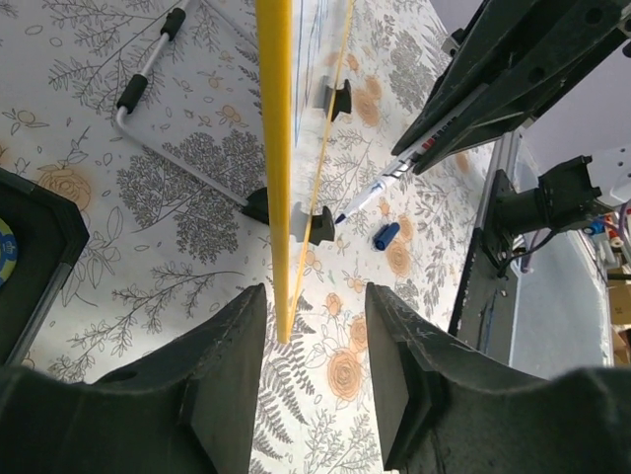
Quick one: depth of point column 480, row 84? 23.3 cm
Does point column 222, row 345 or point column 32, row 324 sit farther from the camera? Point column 32, row 324
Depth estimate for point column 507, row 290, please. 61.2 cm
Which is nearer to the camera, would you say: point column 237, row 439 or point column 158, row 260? Point column 237, row 439
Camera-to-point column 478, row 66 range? 22.4 cm
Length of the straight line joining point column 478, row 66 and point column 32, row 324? 24.0 cm
